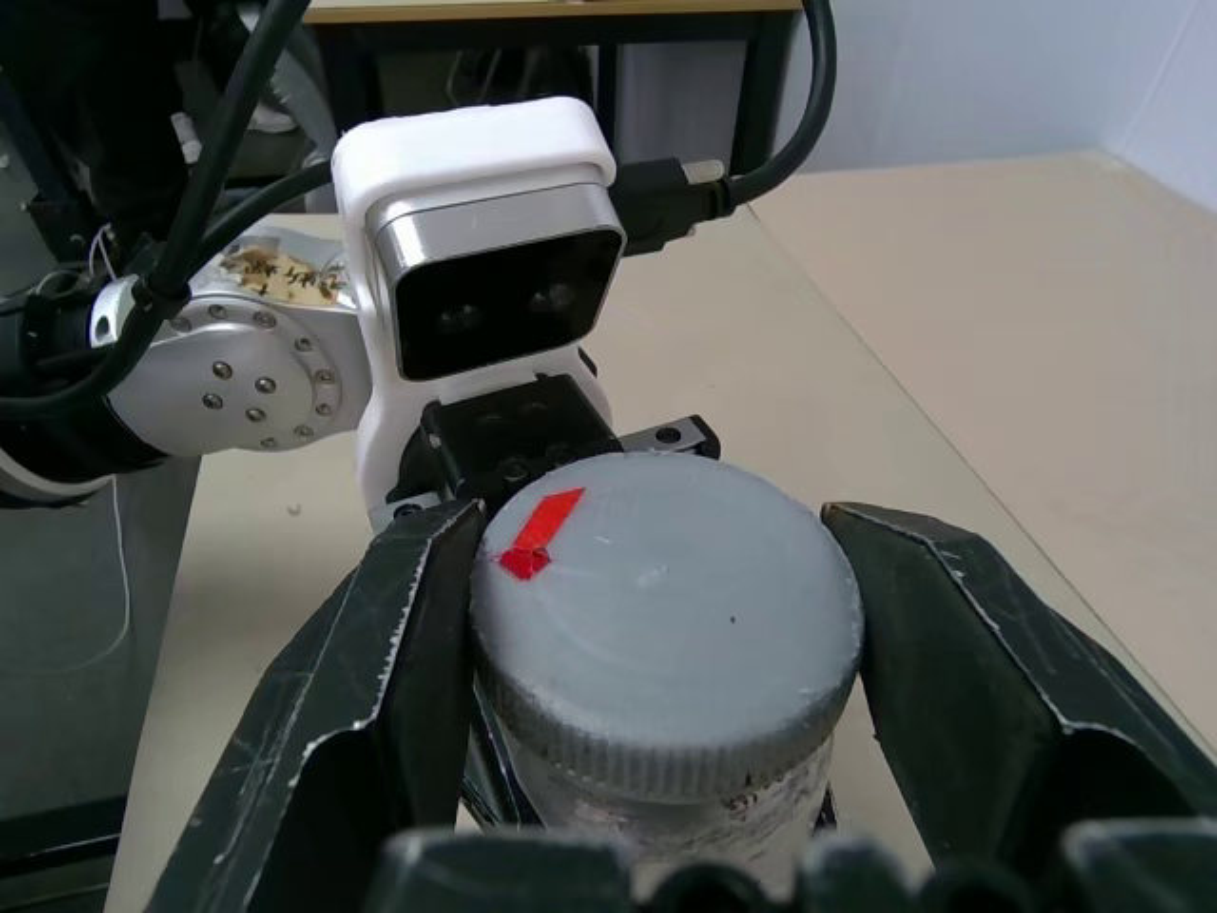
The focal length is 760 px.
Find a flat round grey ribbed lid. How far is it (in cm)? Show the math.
Position in the image: (664, 609)
Edges: (474, 627), (862, 627)
Apparent span = 862 - 474 = 388 px
Actual span ≈ 4.4 cm
Depth = focal length × actual span / apparent span = 760 × 4.4 / 388 = 8.6 cm
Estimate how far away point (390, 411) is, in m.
0.165
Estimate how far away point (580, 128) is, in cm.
13.0
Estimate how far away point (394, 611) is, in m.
0.070
